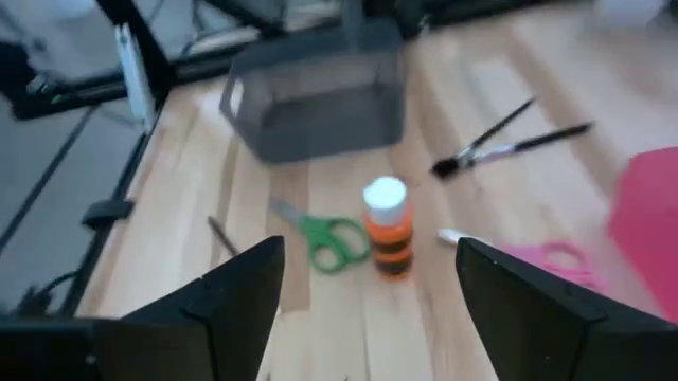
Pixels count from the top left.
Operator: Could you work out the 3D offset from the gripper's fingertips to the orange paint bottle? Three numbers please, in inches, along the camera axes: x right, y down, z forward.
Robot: (0.7, -0.7, 4.4)
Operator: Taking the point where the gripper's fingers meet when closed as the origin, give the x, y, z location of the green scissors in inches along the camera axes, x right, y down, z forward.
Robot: (-1.3, 0.6, 8.7)
